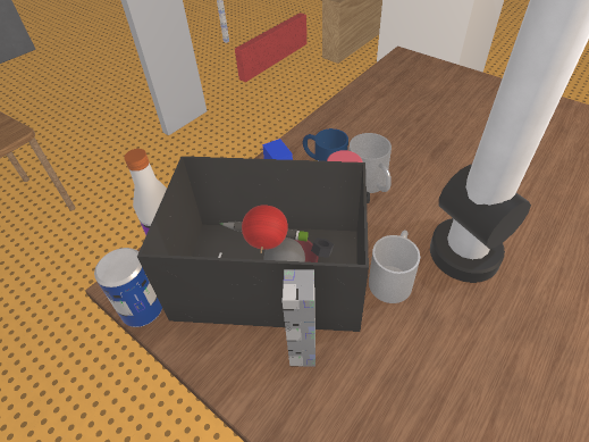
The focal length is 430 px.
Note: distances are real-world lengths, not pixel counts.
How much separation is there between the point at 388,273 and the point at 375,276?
0.126ft

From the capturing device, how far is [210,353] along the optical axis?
2.182 ft

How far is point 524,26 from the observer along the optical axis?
44.7 cm

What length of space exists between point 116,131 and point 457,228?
231.8 cm

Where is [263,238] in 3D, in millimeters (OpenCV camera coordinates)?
(-44, 23, 636)

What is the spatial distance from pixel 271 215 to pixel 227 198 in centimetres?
15.4

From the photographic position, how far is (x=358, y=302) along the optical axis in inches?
24.06

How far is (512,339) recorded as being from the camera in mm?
654

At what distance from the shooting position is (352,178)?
2.293ft

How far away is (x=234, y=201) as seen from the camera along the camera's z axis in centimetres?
76.9

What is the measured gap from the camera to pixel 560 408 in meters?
0.59

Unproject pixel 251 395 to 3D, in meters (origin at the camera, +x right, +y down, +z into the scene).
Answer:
(-0.058, 0.239, 0.623)

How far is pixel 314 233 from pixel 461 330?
0.29 meters

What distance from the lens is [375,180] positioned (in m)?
0.84
